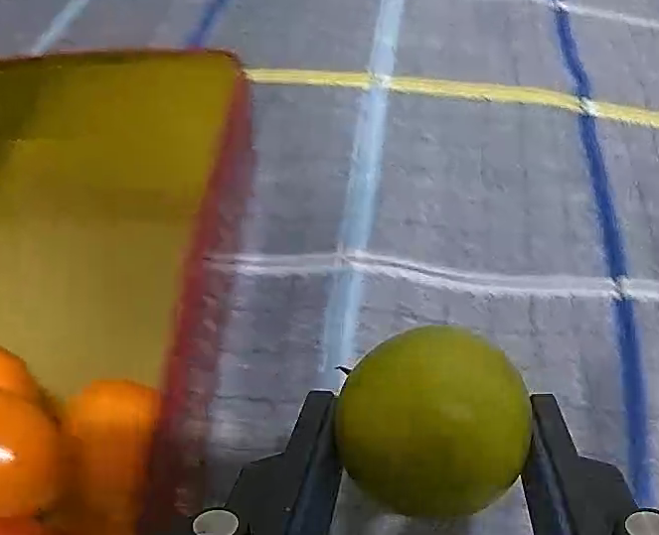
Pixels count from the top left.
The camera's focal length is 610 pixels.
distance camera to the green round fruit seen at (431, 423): 98 millimeters
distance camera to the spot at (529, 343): 202 millimeters
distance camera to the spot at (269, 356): 204 millimeters
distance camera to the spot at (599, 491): 80 millimeters
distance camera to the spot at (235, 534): 77 millimeters
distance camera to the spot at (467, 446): 96 millimeters
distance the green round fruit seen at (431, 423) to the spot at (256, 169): 178 millimeters
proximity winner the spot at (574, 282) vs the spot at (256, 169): the spot at (574, 282)
